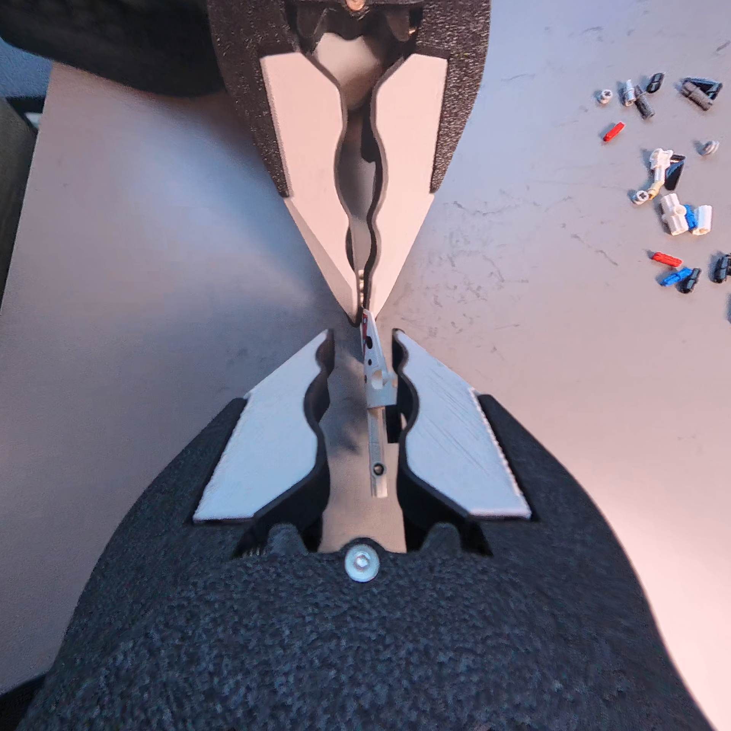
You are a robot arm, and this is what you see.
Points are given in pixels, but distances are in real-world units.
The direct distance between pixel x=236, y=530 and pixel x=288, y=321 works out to one hundred thirty-one millimetres.
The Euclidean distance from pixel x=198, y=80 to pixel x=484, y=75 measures one hundred ninety millimetres.
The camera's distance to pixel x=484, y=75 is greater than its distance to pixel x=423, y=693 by one hundred seventy-one millimetres.
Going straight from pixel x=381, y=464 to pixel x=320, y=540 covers sixty millimetres.
